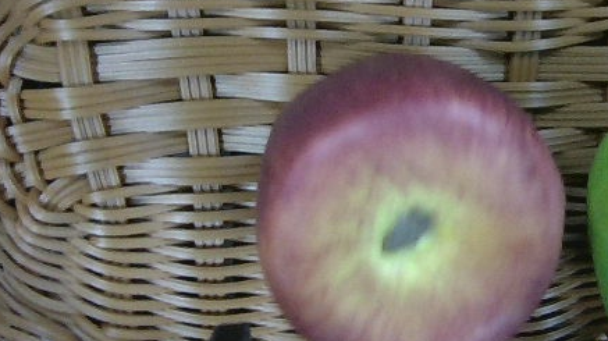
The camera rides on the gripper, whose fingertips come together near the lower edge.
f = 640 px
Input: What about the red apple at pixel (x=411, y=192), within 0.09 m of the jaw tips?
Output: yes
